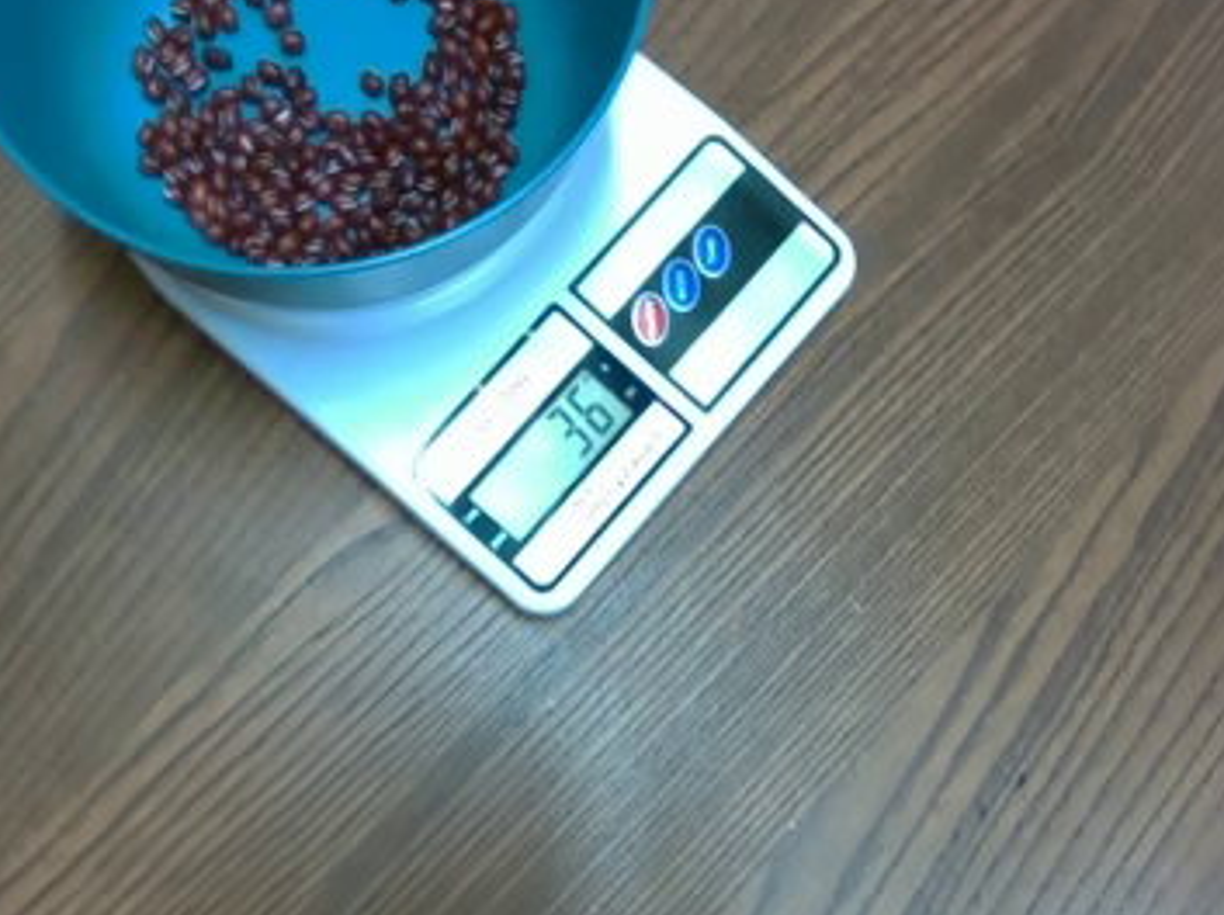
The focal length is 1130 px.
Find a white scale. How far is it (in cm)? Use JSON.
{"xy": [528, 393], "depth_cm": 33.1}
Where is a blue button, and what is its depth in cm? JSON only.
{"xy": [712, 244], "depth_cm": 34.0}
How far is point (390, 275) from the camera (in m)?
0.261
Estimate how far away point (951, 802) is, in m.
0.338
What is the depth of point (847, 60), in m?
0.370
